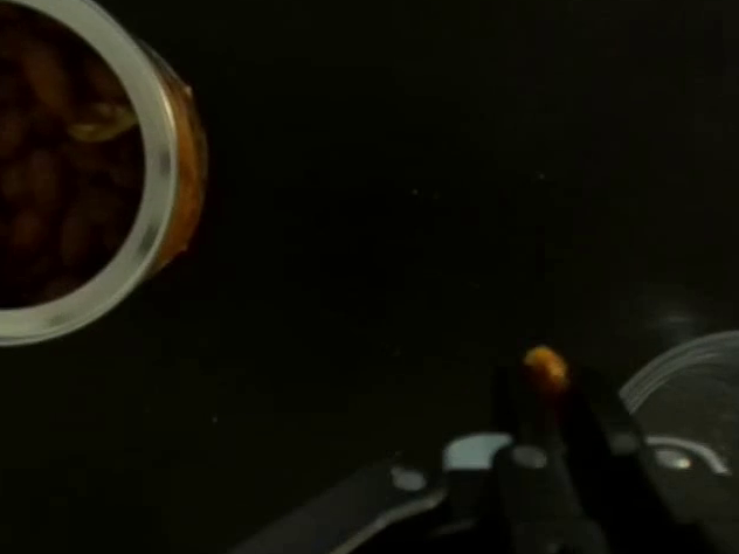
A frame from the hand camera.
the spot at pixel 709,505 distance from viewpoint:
11.2 centimeters
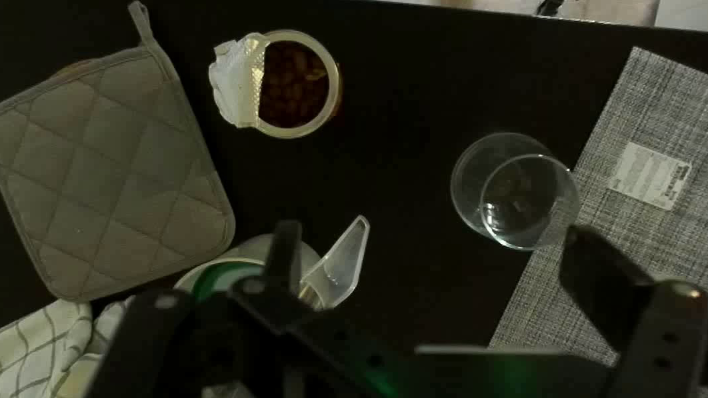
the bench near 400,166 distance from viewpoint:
45.8 centimeters
